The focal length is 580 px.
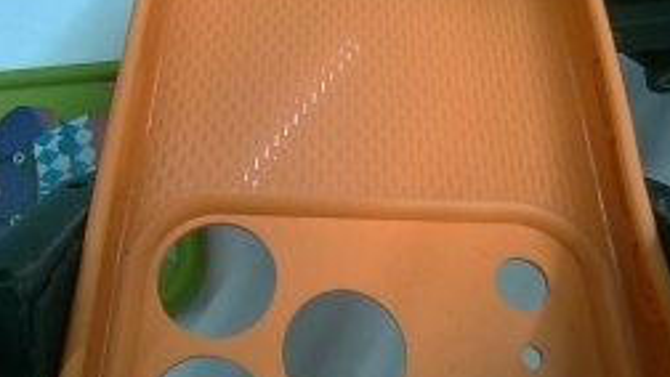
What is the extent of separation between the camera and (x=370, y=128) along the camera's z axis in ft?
0.264

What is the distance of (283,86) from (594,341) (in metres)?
0.052

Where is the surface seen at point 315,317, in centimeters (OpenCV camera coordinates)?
(-0.6, 3.5, 15.7)

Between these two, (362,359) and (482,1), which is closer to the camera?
(482,1)

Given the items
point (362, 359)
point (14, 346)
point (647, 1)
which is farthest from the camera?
point (362, 359)

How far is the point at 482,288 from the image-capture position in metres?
0.074

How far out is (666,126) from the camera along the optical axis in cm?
19.1

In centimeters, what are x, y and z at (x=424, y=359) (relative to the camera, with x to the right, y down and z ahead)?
(1.0, 2.0, 7.0)

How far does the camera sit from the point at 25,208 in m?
0.147

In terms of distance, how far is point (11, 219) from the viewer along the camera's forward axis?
0.146 m

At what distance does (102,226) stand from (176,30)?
0.034 meters

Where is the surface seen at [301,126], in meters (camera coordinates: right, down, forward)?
(-0.005, -0.009, 0.080)

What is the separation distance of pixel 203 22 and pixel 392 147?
35 mm

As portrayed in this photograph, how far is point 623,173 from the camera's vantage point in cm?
7.7

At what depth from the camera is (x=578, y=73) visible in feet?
0.285

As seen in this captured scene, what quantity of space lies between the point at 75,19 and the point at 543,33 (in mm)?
151

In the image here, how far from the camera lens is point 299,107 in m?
0.081

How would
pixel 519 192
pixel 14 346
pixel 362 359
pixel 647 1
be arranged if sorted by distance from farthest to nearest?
pixel 362 359, pixel 647 1, pixel 519 192, pixel 14 346

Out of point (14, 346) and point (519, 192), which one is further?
point (519, 192)

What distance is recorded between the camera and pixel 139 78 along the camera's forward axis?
0.077 m

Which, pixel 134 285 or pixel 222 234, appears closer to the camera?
pixel 134 285

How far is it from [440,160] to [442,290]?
1.8cm
